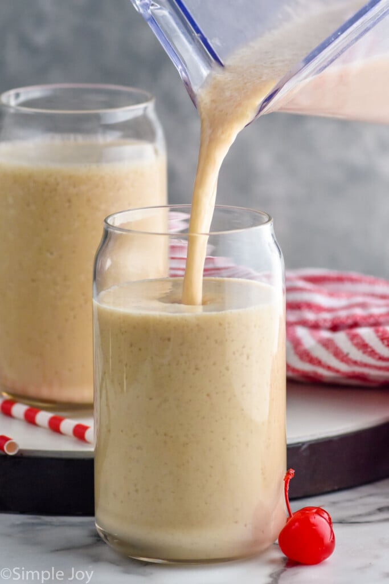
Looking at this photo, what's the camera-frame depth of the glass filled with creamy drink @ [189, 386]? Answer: 542 millimetres
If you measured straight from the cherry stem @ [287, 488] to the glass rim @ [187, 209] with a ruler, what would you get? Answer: 117 millimetres
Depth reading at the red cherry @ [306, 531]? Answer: 558 millimetres
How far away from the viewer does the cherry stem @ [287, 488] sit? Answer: 570 millimetres
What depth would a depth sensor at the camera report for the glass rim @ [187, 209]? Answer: 584 millimetres
